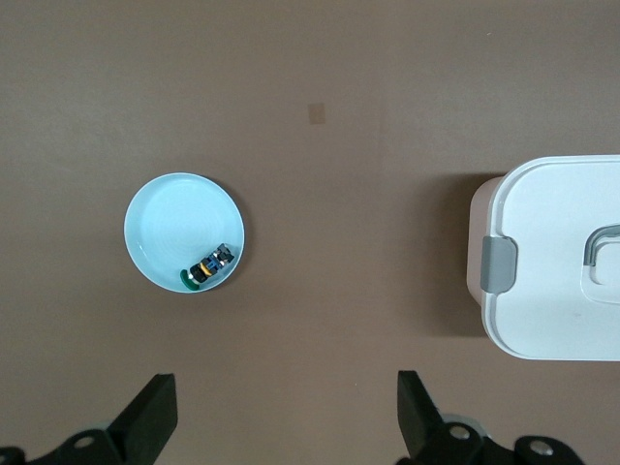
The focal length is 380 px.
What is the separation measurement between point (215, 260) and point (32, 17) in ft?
1.452

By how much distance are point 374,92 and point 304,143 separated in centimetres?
12.4

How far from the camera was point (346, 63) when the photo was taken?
53.5cm

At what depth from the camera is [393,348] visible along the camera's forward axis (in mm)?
602

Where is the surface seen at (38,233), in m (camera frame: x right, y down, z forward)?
(-0.442, -0.004, 0.598)

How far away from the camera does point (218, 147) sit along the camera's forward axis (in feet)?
1.849

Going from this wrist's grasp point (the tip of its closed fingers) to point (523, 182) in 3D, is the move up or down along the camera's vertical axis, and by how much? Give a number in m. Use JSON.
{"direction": "up", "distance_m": 0.120}

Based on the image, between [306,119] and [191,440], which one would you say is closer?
[306,119]

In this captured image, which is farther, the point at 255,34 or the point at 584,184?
the point at 255,34

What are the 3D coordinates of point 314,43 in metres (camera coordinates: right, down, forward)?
(0.002, -0.276, 0.533)

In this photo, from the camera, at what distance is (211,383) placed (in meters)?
0.627

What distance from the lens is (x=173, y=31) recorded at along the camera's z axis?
0.539m

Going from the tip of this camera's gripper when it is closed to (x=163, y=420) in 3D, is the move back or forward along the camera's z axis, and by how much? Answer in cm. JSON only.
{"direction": "back", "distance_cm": 2.8}

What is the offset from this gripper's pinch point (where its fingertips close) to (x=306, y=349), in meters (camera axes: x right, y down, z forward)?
(0.000, 0.121, 0.445)

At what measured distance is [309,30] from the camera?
53.1cm

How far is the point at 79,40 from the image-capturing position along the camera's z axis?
54.7cm

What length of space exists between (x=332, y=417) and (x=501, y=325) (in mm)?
338

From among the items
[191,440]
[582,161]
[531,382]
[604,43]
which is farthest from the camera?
[191,440]

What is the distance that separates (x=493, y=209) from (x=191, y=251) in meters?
0.434

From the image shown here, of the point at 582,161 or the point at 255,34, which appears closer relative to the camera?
the point at 582,161

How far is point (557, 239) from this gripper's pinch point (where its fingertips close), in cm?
37.5

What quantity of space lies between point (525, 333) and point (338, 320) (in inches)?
10.50

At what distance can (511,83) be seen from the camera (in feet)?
1.739

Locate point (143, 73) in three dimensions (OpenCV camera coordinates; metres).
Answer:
(-0.250, -0.242, 0.551)

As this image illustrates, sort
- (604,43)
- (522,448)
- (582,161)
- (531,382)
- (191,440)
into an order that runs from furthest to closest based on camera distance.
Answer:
(191,440)
(531,382)
(604,43)
(582,161)
(522,448)

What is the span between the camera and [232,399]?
2.067ft

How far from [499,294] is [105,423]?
2.199 feet
